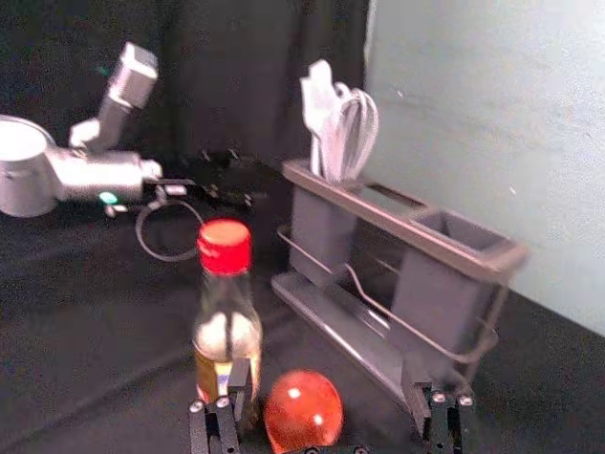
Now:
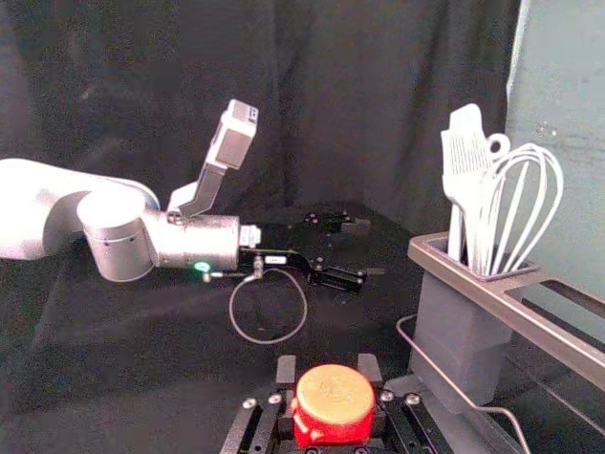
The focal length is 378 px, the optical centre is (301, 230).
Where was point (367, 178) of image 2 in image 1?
[250, 129]
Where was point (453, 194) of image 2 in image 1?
[312, 127]
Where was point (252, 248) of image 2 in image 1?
[154, 178]
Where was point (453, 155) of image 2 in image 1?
[312, 98]
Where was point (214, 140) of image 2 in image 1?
[115, 80]
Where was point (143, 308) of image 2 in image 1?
[45, 246]
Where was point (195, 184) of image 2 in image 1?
[97, 121]
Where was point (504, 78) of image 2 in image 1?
[362, 44]
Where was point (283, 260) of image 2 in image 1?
[182, 190]
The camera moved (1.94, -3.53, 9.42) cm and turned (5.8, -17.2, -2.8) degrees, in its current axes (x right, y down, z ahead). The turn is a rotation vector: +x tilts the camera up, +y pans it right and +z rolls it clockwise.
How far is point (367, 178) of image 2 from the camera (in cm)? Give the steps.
In image 1: (250, 129)
Lens distortion: small
Without the rotation = (250, 129) rotated by (-5.8, 17.2, 2.8) degrees = (368, 169)
Parallax in y = 169 - 178 = -9 px, too small to triangulate
Depth: about 87.5 cm
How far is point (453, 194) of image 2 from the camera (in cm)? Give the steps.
In image 1: (312, 127)
Lens distortion: small
Without the rotation = (312, 127) rotated by (-5.8, 17.2, 2.8) degrees = (433, 166)
Parallax in y = 166 - 194 = -28 px
Pixels from centre = 166 - 230 = -64 px
Depth = (focal length * move down - pixels from centre * move ahead) / parallax = (378 * (-3.53) - (-64) * 9.42) / (-28) = (-1334.34 - (-602.88)) / (-28) = -731.46 / (-28) = 26.1 cm
